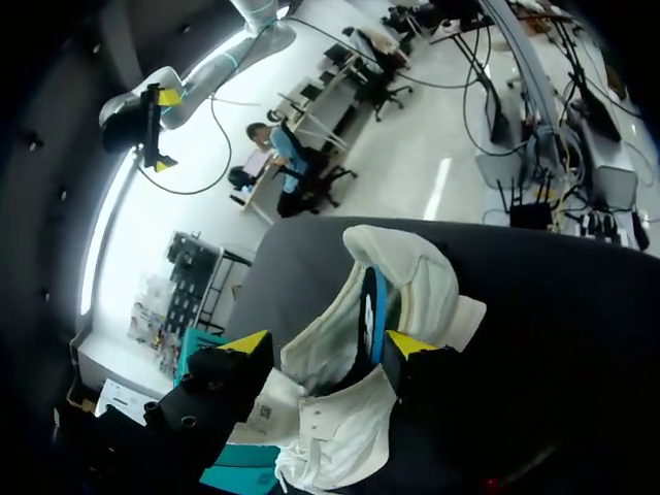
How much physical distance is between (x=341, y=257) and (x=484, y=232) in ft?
0.71

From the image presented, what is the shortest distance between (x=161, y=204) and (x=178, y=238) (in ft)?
2.20

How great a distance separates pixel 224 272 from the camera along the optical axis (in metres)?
2.80

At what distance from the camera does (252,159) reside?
2555 mm

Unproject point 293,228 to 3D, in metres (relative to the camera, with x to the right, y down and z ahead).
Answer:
(-0.102, -0.068, 0.587)

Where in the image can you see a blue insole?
(381, 303)

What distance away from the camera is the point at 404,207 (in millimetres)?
1402

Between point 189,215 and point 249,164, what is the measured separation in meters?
1.05

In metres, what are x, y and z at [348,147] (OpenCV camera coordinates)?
(0.237, -1.427, 2.709)

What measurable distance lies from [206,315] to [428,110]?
3.77 m

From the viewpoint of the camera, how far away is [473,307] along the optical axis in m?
0.12

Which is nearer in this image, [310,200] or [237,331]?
[237,331]

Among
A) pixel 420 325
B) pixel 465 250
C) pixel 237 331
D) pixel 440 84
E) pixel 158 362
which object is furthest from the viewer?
pixel 158 362

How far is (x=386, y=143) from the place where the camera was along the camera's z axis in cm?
197.5

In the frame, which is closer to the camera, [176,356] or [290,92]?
[176,356]

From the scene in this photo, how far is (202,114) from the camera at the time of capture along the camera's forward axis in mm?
2237

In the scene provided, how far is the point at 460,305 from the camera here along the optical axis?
121 millimetres

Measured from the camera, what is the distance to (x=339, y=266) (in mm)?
337

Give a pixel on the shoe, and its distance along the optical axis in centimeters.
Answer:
[414, 279], 11.5 centimeters
